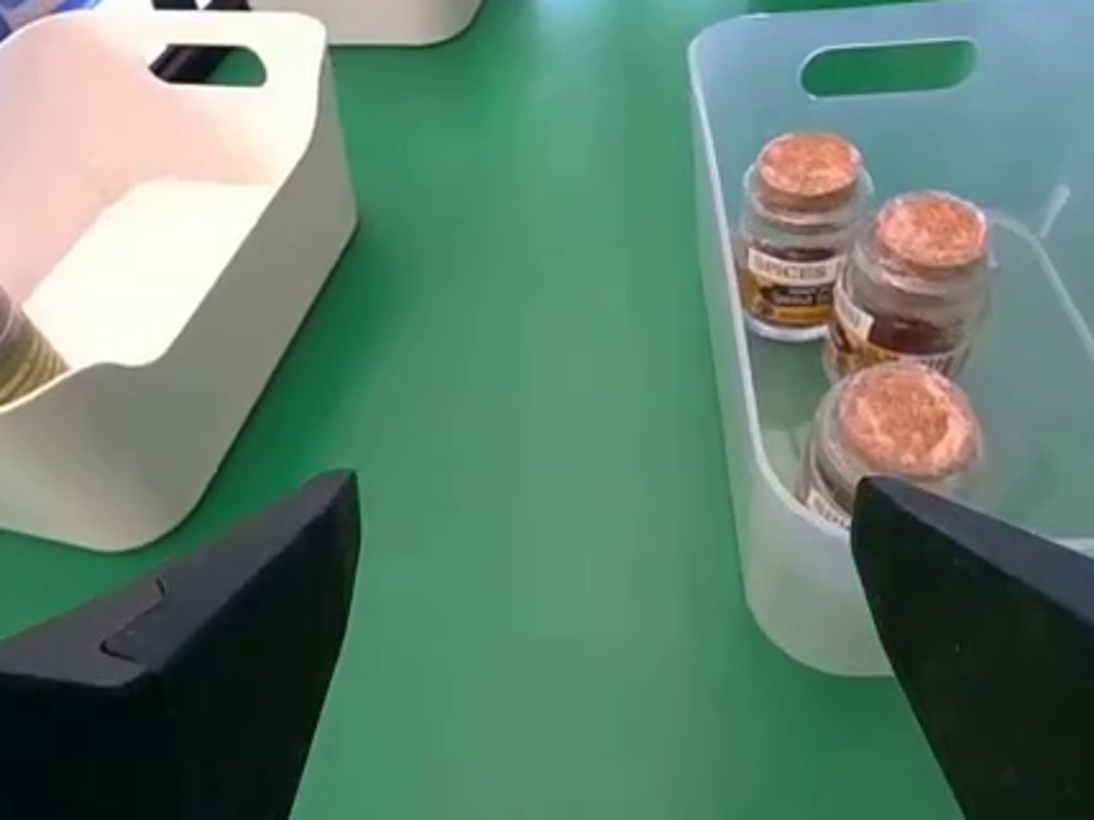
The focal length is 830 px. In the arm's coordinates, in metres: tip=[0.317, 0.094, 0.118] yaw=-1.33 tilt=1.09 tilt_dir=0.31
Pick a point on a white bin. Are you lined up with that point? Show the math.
White bin: at (121, 307)
Where the gripper would land if lowered straight down: (622, 793)
Offset right in the picture ≈ -0.187 m
Offset up in the picture ≈ 0.184 m
Picture right, in the arm's axes = (cos(yaw), sin(yaw)) = (cos(-1.33), sin(-1.33)) = (0.238, -0.971)
Picture up, in the arm's axes = (-sin(yaw), cos(yaw)) = (0.971, 0.238)
Move = offset right × picture right + offset up × picture up = -0.187 × (0.238, -0.971) + 0.184 × (0.971, 0.238) = (0.134, 0.225) m
Target = tip + move = (0.317, 0.094) + (0.134, 0.225) = (0.451, 0.319) m
Distance to move = √(0.134² + 0.225²) = 0.262 m
Lined up (within 0.02 m)? 0.262 ≥ 0.02, so no
